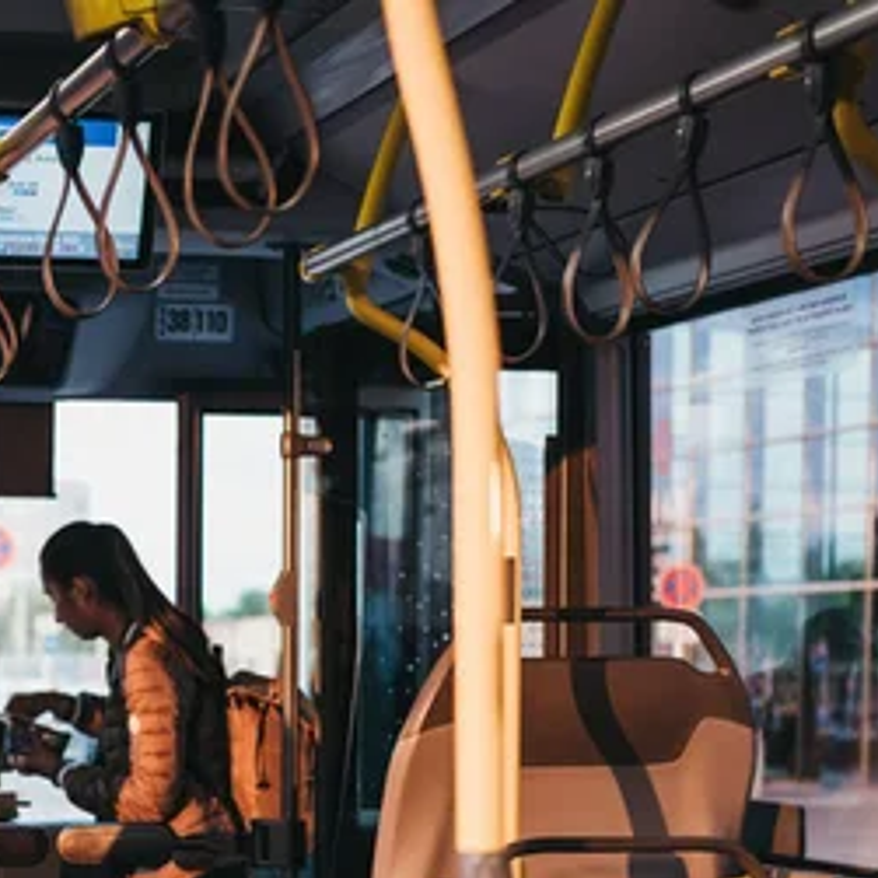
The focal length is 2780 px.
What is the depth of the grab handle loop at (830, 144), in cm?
364.6
